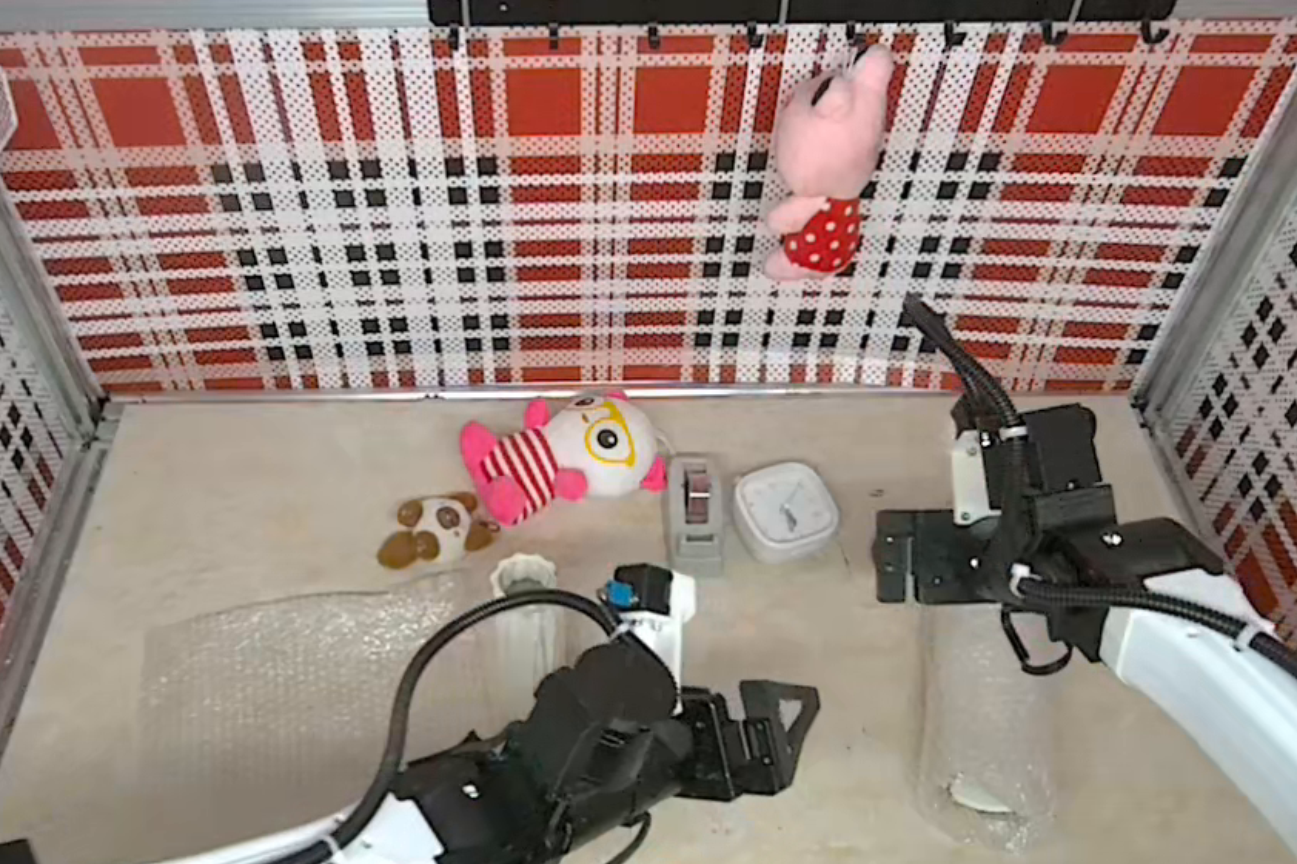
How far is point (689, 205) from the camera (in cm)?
111.2
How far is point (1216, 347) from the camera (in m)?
1.17
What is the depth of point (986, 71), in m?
0.99
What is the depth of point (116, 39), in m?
0.96
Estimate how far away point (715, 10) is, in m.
0.91
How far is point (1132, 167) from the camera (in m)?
1.06
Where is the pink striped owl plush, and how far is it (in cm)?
(598, 445), 109.0 cm
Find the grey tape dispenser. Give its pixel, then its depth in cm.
(701, 484), 109.0 cm
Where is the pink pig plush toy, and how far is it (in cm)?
(831, 131), 92.6 cm
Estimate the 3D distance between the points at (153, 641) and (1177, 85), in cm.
104.4
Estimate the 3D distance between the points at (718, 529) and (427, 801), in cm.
56.8
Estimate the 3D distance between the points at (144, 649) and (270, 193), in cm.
44.7
